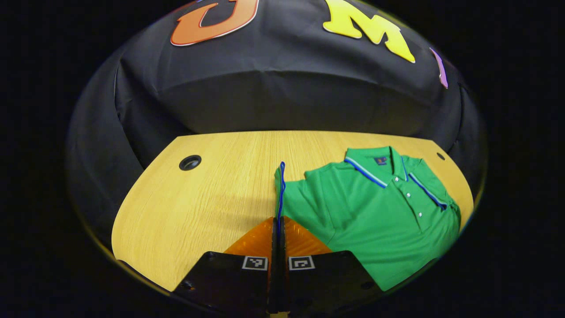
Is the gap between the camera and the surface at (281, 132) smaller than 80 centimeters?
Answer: yes
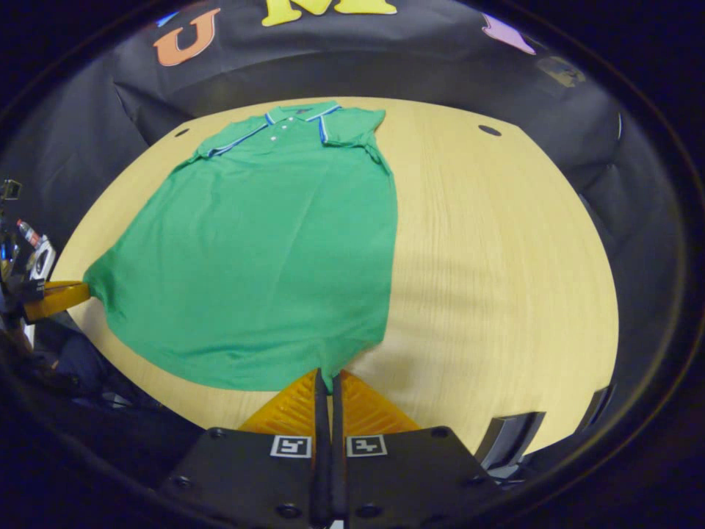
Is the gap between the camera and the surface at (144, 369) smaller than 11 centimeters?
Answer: no
